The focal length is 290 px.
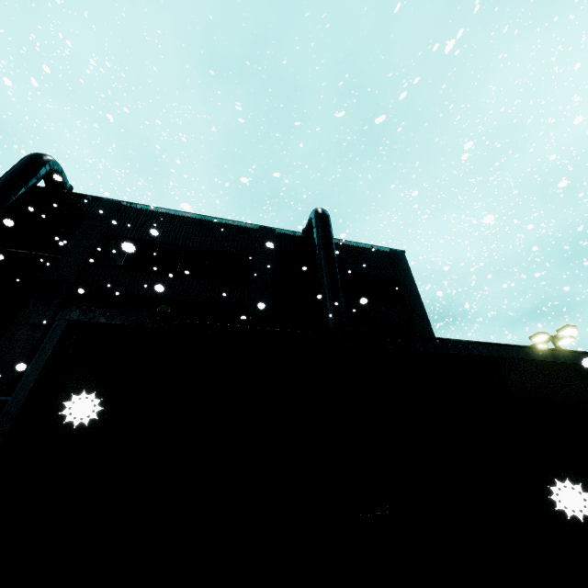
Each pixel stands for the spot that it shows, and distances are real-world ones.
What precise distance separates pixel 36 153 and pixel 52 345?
1532cm

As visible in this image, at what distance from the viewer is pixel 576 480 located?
326 cm

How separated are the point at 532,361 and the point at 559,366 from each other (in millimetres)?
435

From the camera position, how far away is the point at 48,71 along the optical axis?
6.47m

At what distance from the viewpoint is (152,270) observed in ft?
42.8

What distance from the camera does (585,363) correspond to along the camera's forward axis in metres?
4.13

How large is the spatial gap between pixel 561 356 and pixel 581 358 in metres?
0.34

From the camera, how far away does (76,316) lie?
130 inches

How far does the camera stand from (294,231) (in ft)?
54.6

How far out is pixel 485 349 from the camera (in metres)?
4.18

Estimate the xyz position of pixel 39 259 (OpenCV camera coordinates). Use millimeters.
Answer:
(-10460, -1414, 12062)

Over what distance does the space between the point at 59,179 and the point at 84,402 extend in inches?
312

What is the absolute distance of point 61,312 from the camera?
10.9 feet

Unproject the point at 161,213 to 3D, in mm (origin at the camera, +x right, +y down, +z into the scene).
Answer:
(-6957, -4213, 15406)

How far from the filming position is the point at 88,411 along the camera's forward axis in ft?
4.26

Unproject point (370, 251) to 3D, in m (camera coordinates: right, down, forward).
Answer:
(4.59, -2.56, 17.59)
